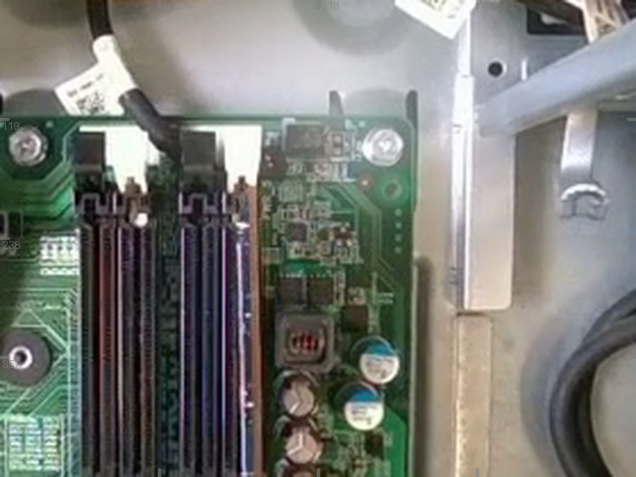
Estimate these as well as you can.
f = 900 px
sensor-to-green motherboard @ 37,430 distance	18 centimetres.
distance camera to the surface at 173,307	18 centimetres.
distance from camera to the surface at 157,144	17 centimetres.
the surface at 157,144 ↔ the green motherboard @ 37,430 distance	6 centimetres.
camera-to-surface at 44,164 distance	18 centimetres.
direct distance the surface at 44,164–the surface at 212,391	6 centimetres.
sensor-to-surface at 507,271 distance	19 centimetres.
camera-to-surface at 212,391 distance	18 centimetres.
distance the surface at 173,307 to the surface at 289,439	3 centimetres.
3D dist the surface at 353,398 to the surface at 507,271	4 centimetres.
